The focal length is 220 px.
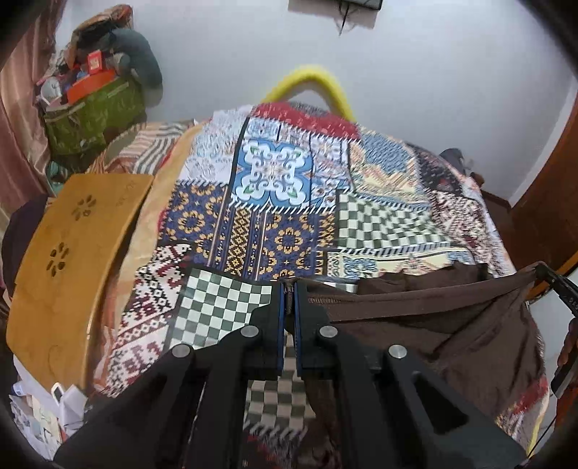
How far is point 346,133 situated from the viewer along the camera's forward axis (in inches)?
18.08

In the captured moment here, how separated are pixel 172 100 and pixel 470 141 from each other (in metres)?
1.981

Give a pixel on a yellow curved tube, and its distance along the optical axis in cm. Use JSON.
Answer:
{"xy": [310, 72], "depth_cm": 91.8}

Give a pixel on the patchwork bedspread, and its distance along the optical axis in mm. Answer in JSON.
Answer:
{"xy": [275, 202], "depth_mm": 362}

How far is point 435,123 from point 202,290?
4.906ft

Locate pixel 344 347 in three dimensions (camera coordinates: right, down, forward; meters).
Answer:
(0.018, 0.039, 0.066)

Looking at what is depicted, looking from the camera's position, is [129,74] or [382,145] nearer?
[382,145]

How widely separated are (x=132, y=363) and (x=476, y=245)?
62.5cm

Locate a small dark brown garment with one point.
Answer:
[434, 325]

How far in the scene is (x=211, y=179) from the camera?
36.1cm

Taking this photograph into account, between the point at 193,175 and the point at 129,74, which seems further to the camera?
the point at 129,74

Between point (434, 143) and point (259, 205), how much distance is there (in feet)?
4.606

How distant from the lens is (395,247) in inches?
12.26

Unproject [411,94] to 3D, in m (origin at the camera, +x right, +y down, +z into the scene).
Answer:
(0.688, -0.779, 0.936)

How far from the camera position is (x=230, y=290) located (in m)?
0.288

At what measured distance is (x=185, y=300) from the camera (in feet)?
0.849

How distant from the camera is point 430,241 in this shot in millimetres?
301

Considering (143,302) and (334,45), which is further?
(334,45)

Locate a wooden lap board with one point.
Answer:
(72, 260)

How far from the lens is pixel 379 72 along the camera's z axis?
0.869 metres

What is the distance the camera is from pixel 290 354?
0.199 metres
